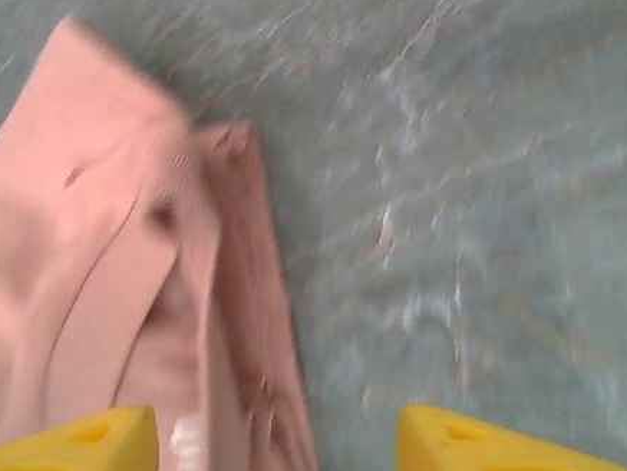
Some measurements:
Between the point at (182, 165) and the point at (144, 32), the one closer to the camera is the point at (182, 165).
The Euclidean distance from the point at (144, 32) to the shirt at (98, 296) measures 3.9 in.
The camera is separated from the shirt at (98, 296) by 6.9 in.
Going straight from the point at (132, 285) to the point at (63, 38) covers 3.3 in.
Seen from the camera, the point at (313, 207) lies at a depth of 7.3 in.
